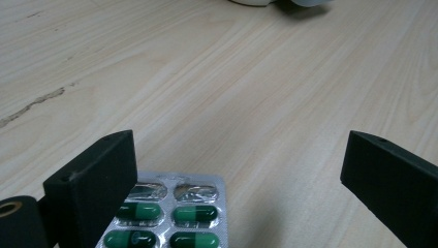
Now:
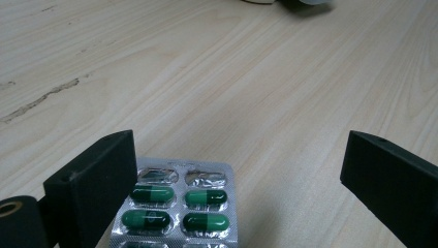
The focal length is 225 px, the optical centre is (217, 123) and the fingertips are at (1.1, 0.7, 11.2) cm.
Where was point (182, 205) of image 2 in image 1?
[170, 222]
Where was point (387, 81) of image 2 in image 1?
[386, 84]
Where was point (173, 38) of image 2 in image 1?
[163, 44]
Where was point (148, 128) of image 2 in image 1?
[136, 139]
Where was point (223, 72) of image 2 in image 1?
[216, 78]
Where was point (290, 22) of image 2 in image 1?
[286, 24]
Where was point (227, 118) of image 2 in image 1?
[219, 127]
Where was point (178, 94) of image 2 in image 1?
[168, 102]
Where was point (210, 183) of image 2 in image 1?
[200, 197]
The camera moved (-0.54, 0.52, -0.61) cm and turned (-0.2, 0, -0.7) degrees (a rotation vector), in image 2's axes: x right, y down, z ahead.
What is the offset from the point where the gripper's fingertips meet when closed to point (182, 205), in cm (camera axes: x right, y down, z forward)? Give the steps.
Same point in image 1: (170, 222)
Lens distortion: small
Corrected for the turn = (170, 222) rotated by (0.2, 0, 0.7) degrees = (169, 220)
Disparity in y = 220 - 205 = 15 px
Pixels from centre = 220 - 123 = 97 px
Depth = (focal length · move down - pixels from centre · move ahead) / disparity = (225 · 0.52 - 97 · (-0.61)) / 15 = (117 - (-59.17)) / 15 = 176.17 / 15 = 11.7 cm
Right of the camera = (x - centre x) · depth / focal length = (182 - 217) · 11.7 / 225 = -1.8 cm
Down from the camera = (y - centre y) · depth / focal length = (205 - 123) · 11.7 / 225 = 4.3 cm
From the fingertips = (right, down, depth) - fingertips = (-1.8, 4.3, 11.7) - (1.1, 0.7, 11.2) = (-2.9, 3.6, 0.5) cm
Is that point where the fingertips would close? no
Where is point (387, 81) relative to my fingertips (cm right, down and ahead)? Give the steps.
Same point in image 1: (386, 84)
Lens distortion: small
Corrected for the turn = (386, 84) rotated by (0.2, 0, 0.7) degrees = (387, 85)
Disparity in y = 85 - 81 = 4 px, too small to triangulate
Estimated depth ≈ 19.3 cm
Right of the camera ≈ 14.8 cm
Down from the camera ≈ -3.7 cm
From the fingertips = (right, down, depth) - fingertips = (14.8, -3.7, 19.3) - (1.1, 0.7, 11.2) = (13.7, -4.4, 8.1) cm
Is that point where the fingertips would close? no
